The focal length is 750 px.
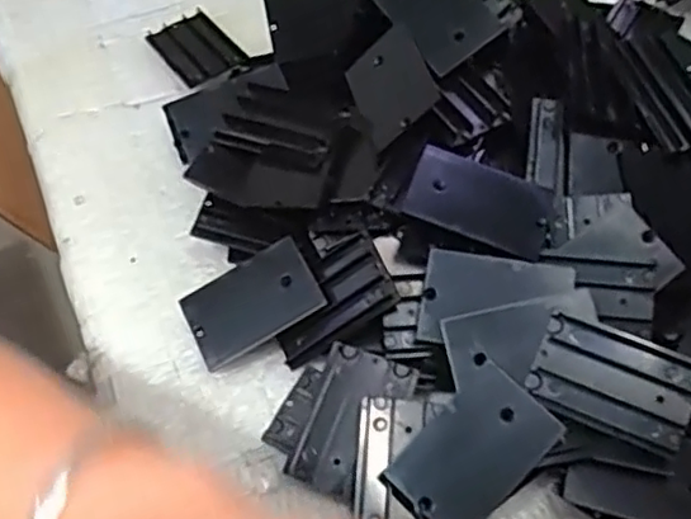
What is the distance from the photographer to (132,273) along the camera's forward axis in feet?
1.08

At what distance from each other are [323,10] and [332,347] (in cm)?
17.5

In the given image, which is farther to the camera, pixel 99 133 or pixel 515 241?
pixel 99 133

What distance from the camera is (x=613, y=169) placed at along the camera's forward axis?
310 mm

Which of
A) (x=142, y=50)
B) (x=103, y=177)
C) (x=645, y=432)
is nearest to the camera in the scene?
(x=645, y=432)

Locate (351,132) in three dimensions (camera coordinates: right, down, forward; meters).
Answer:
(0.003, -0.056, 0.335)

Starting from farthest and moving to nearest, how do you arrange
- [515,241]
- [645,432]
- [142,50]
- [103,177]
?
[142,50] → [103,177] → [515,241] → [645,432]

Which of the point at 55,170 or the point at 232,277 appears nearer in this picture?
the point at 232,277

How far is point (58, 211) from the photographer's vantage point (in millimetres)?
354

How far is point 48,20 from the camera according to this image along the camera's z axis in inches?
16.46

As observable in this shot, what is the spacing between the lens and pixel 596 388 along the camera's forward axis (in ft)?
0.86

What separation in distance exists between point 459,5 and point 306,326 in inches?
6.45

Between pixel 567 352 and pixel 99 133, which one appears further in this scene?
pixel 99 133

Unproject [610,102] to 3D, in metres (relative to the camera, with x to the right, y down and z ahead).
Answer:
(0.107, -0.064, 0.306)

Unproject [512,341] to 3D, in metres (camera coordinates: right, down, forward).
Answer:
(0.061, 0.030, 0.272)

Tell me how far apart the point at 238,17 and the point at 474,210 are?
0.22m

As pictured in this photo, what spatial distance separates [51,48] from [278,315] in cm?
21.9

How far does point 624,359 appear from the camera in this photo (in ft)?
0.87

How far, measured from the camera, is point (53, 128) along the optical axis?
379 mm

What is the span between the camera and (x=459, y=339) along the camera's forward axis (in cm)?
27.7

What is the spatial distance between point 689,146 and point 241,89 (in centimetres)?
19.4

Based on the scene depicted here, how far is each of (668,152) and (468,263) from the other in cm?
9.5

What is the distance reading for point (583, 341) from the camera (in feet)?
0.88
